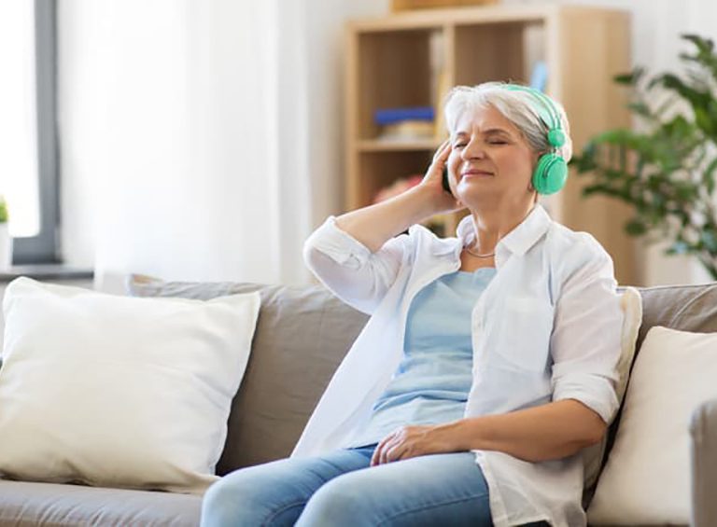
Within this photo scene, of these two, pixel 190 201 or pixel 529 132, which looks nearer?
pixel 529 132

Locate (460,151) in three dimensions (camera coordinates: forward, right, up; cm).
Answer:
(357, 17, 19)

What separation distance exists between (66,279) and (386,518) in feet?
11.1

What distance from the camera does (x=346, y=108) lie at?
23.2 feet

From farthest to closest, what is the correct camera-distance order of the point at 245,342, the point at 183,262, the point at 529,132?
the point at 183,262
the point at 245,342
the point at 529,132

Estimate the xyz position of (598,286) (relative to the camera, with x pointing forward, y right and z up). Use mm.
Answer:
(3346, 380, -37)

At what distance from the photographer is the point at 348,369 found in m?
3.69

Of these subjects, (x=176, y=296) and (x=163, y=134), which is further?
(x=163, y=134)

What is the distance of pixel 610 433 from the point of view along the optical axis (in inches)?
139

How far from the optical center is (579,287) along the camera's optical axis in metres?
3.35

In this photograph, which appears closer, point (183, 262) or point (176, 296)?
point (176, 296)

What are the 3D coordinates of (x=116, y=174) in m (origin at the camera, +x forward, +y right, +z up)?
(6.10, -0.70, 0.26)

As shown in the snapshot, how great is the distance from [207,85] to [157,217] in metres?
0.43

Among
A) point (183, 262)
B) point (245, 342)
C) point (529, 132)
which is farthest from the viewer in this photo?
point (183, 262)

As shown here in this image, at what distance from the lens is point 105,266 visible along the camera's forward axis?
6.05 metres

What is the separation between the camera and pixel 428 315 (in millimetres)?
3551

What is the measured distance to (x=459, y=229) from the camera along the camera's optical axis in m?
3.69

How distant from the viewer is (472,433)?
10.5 ft

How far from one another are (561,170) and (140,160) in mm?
2816

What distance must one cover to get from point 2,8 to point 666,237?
212cm

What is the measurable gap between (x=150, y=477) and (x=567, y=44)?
299 centimetres

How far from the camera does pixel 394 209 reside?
3.72 meters

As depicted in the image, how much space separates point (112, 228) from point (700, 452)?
3.57 m
